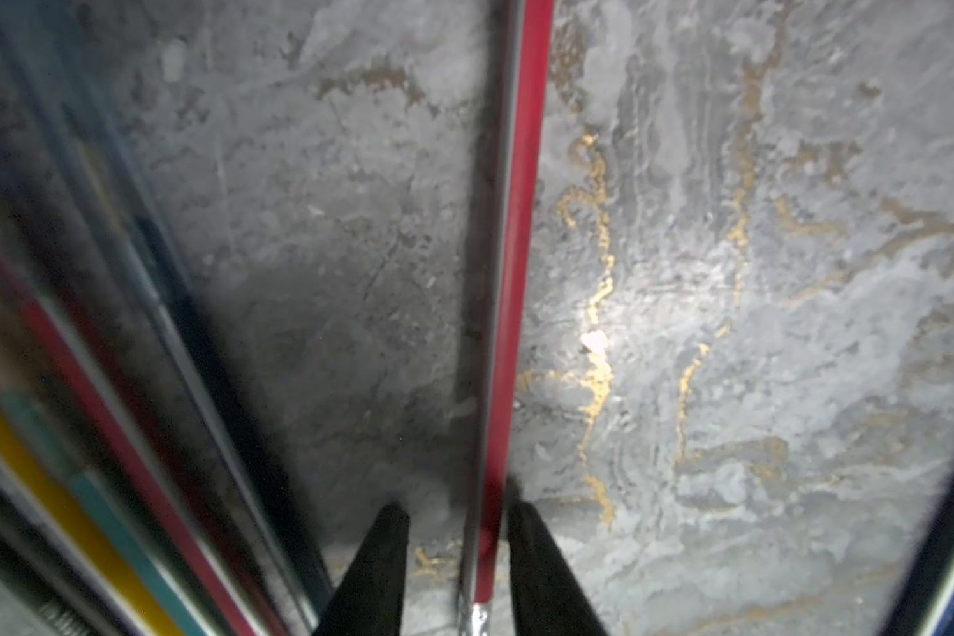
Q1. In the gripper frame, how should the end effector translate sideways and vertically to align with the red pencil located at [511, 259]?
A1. right by 0.3 inches, up by 2.3 inches

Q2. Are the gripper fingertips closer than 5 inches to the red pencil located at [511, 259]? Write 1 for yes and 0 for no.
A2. 1

